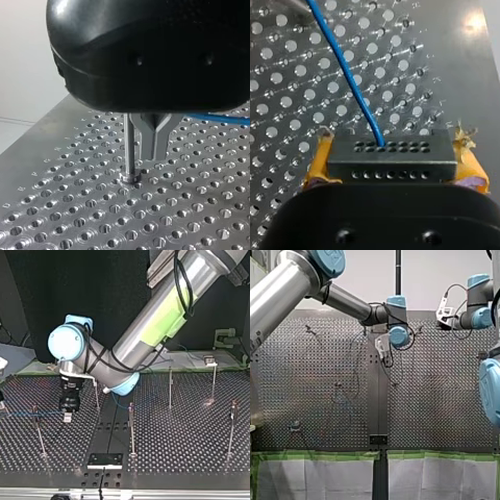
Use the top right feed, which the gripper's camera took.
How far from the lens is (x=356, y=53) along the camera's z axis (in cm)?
27.2

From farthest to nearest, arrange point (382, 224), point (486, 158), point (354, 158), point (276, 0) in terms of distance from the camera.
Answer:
point (486, 158), point (276, 0), point (354, 158), point (382, 224)

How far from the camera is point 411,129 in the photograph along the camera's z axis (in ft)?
0.932

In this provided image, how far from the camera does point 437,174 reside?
0.114m

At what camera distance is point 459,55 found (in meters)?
0.273

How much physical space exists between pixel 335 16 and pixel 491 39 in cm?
12.9

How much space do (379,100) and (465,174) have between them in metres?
0.169

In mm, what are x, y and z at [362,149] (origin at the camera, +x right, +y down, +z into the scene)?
(-4, 8, 121)

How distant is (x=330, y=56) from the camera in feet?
0.892

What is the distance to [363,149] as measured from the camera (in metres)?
0.121

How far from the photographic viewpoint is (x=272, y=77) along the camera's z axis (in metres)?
0.274

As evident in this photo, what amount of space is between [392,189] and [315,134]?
0.671 feet

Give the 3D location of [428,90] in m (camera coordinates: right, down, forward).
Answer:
(0.044, -0.028, 0.278)

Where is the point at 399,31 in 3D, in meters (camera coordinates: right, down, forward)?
(0.019, -0.074, 0.269)

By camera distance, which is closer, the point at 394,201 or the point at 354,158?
the point at 394,201

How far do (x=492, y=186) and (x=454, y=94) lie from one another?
0.090 m

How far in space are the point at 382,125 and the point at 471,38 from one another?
9.9 cm

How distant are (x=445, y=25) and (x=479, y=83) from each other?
5.5 centimetres

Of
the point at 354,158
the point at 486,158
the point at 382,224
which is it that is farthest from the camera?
the point at 486,158

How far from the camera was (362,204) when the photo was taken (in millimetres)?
82

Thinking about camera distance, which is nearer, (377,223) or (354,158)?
(377,223)

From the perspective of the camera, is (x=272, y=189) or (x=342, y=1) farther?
(x=272, y=189)

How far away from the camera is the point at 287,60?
0.894 ft
